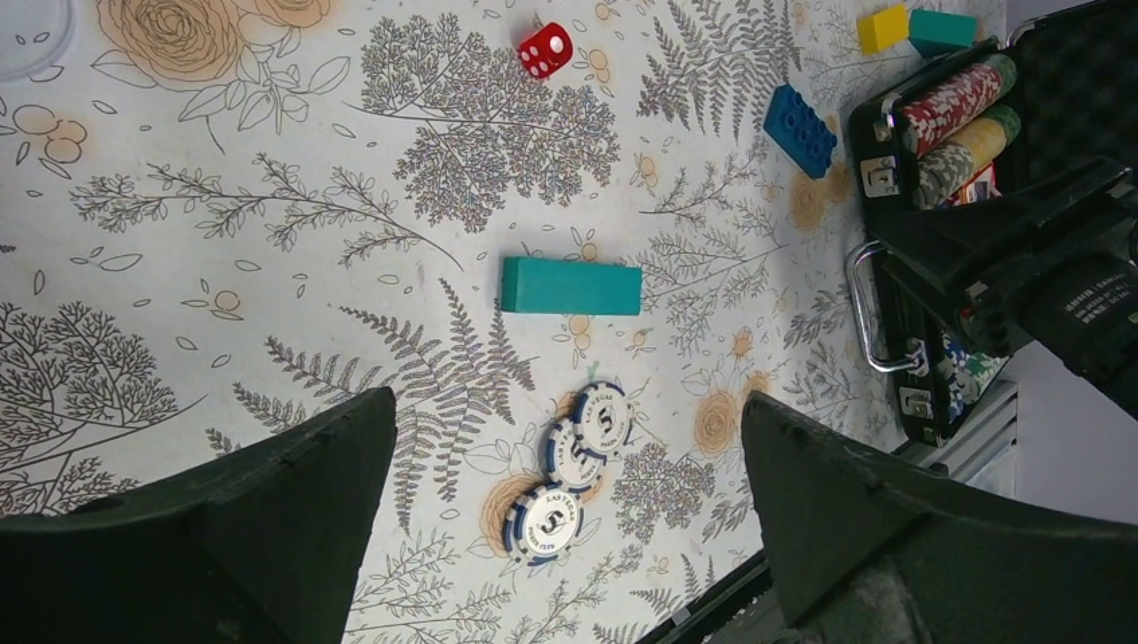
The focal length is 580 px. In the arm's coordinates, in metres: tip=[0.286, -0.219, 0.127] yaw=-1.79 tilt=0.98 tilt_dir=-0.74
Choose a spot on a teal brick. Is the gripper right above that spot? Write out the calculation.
Teal brick: pixel (569, 286)
Spot straight below the gripper: (401, 358)
Error right in the image ≈ 0.077 m
Error up in the image ≈ 0.031 m
Image right, in the arm's axes = (cos(yaw), sin(yaw)) = (cos(-1.79), sin(-1.79)) = (-0.217, -0.976)
Image up, in the arm's axes = (-sin(yaw), cos(yaw)) = (0.976, -0.217)
Move = error right × image right + error up × image up = 0.077 × (-0.217, -0.976) + 0.031 × (0.976, -0.217) = (0.014, -0.082) m
Goal = tip + move = (0.286, -0.219) + (0.014, -0.082) = (0.300, -0.301) m
Distance to move = √(0.014² + (-0.082)²) = 0.083 m
Lined up (within 0.02 m)? 0.083 ≥ 0.02, so no
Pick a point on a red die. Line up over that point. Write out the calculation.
Red die: pixel (544, 51)
Spot straight below the gripper: (401, 358)
Error right in the image ≈ 0.059 m
Error up in the image ≈ 0.133 m
Image right, in the arm's axes = (cos(yaw), sin(yaw)) = (cos(-1.79), sin(-1.79)) = (-0.217, -0.976)
Image up, in the arm's axes = (-sin(yaw), cos(yaw)) = (0.976, -0.217)
Move = error right × image right + error up × image up = 0.059 × (-0.217, -0.976) + 0.133 × (0.976, -0.217) = (0.117, -0.086) m
Goal = tip + move = (0.286, -0.219) + (0.117, -0.086) = (0.403, -0.305) m
Distance to move = √(0.117² + (-0.086)²) = 0.145 m
Lined up already (within 0.02 m)? 0.145 ≥ 0.02, so no
